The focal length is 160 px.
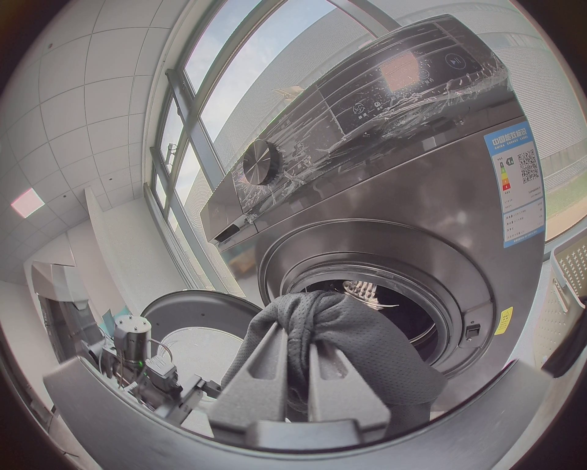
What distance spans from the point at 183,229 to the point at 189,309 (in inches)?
100.52

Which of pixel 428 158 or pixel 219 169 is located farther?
pixel 219 169

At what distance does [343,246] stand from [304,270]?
9.0 centimetres

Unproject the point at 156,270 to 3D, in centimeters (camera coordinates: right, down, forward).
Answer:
(-285.1, 74.5, 260.7)

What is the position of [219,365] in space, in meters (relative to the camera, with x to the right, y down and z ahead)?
(-0.162, 0.285, 0.266)

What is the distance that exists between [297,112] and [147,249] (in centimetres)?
392.0

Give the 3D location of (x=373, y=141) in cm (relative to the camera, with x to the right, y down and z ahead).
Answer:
(7.2, -8.4, 12.1)

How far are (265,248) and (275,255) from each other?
2.2 cm

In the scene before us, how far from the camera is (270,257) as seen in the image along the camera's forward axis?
0.289 meters

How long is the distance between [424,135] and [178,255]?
3.945 metres

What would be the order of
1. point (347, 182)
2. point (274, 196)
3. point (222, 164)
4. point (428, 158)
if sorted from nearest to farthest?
1. point (428, 158)
2. point (347, 182)
3. point (274, 196)
4. point (222, 164)

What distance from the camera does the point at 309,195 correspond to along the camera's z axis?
18.6cm

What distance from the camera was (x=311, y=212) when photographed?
197mm

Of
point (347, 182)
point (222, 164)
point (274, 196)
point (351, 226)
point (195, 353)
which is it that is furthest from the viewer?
point (222, 164)

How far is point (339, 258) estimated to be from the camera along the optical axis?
0.213 metres

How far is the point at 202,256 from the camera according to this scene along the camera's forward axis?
240.5 cm

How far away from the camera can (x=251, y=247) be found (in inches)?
11.97

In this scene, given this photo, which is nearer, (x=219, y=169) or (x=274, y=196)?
(x=274, y=196)

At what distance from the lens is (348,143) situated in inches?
5.22

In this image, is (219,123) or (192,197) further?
(192,197)

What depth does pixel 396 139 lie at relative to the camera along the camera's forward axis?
0.111m

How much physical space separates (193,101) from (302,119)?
1744mm

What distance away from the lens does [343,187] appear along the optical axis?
16.1cm
